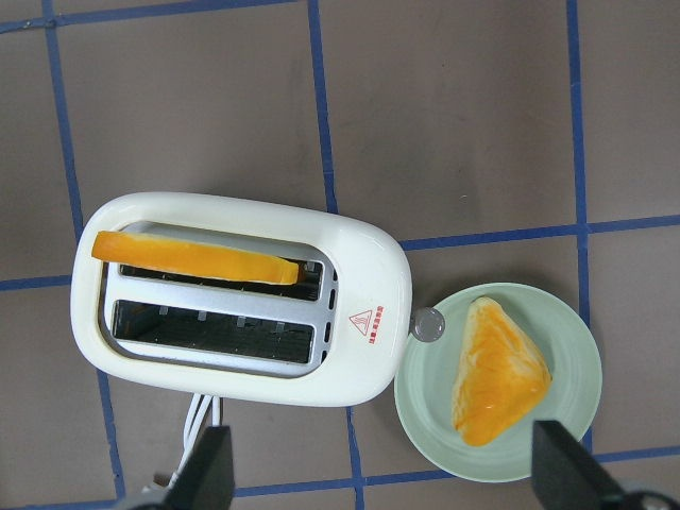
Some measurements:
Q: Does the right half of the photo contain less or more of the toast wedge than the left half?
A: more
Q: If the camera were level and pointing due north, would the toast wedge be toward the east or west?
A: east
